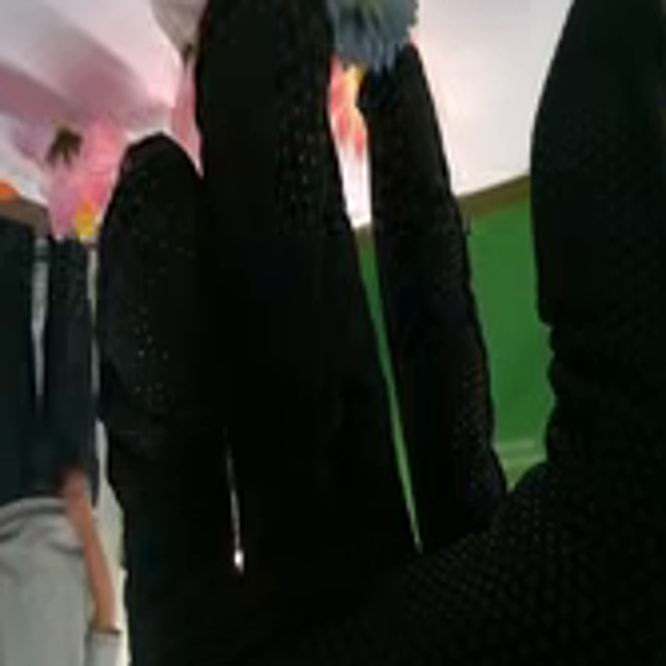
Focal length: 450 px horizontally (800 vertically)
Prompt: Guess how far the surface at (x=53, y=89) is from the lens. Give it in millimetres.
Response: Around 176 millimetres.

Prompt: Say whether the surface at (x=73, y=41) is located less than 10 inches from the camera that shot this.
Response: yes

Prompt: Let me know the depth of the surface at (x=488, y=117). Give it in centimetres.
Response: Close to 25 centimetres.

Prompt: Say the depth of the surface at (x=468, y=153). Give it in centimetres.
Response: Around 29 centimetres.

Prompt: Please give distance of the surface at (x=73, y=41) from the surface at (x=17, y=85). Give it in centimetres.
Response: Roughly 3 centimetres in a straight line.

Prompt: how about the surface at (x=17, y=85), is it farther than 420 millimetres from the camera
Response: no

